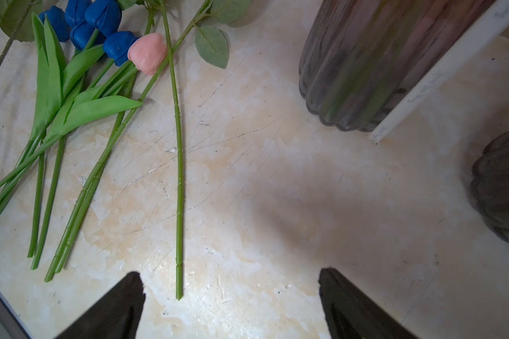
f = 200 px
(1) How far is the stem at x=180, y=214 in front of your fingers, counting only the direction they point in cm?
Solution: 10.3cm
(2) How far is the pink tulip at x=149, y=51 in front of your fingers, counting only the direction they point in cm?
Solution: 19.2cm
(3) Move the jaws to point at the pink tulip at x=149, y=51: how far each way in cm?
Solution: Left by 9.3cm / up by 10.3cm
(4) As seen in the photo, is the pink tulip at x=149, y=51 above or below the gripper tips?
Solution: Above
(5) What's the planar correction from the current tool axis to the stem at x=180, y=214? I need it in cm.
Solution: Left by 5.3cm / down by 3.9cm
